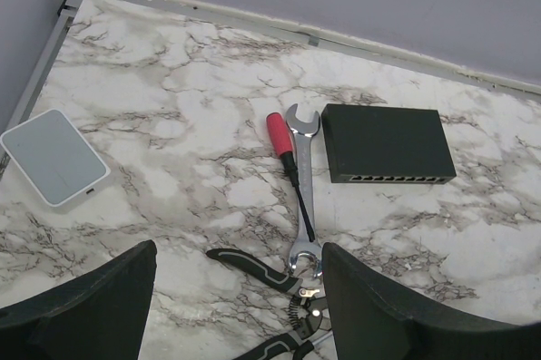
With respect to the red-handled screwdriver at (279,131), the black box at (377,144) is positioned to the right in the frame.
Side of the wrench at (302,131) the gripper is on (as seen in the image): left
